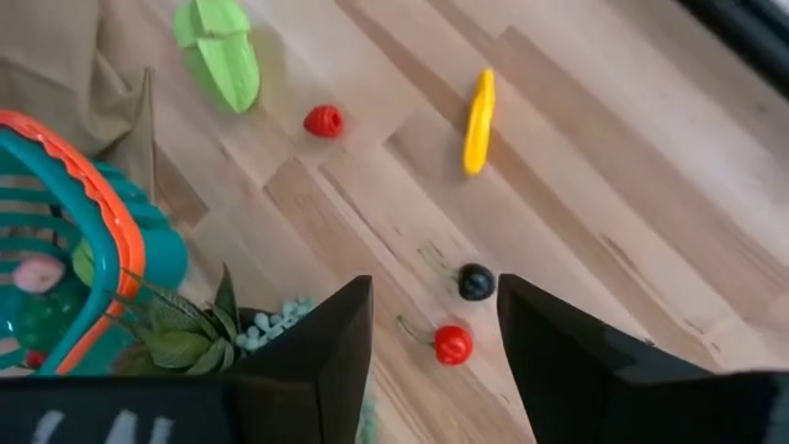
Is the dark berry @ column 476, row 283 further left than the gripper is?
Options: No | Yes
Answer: No
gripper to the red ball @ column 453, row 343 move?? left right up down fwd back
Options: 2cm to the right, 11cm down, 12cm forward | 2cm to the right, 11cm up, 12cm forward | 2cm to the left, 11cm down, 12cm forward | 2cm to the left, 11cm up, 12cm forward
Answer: 2cm to the right, 11cm down, 12cm forward
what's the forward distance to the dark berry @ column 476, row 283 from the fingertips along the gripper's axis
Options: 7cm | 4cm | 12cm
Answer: 12cm
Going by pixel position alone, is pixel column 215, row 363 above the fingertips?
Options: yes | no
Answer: no
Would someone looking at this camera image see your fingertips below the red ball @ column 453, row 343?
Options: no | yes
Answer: no
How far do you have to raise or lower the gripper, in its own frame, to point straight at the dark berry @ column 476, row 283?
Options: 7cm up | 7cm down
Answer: 7cm down
